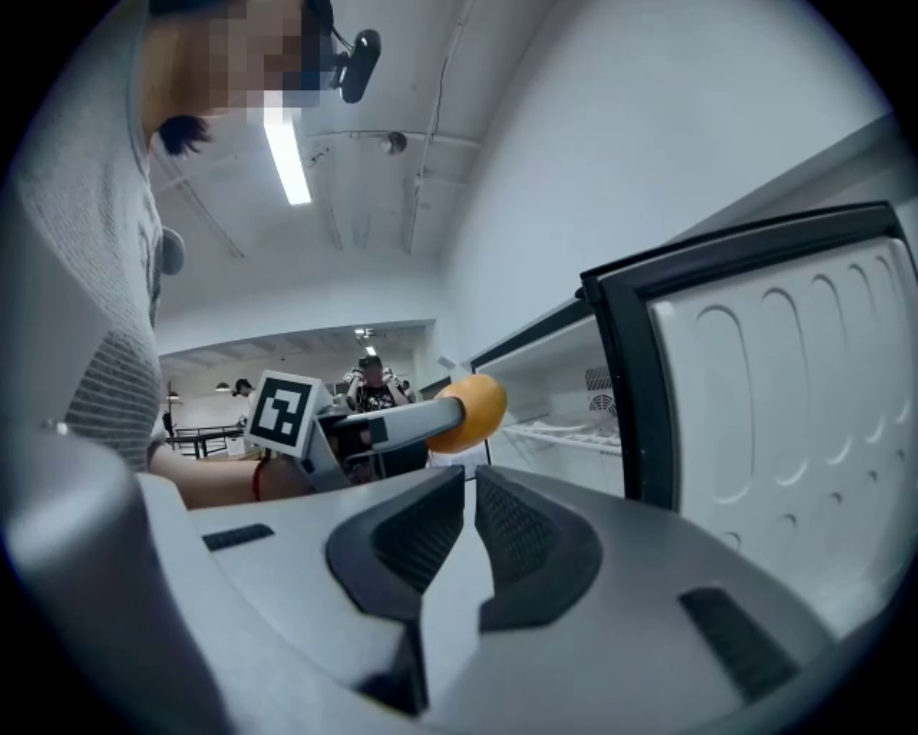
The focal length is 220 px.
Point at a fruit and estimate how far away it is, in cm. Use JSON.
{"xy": [472, 412], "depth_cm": 18.1}
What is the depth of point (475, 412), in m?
0.181
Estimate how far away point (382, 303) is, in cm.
241.4
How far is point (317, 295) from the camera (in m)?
2.178
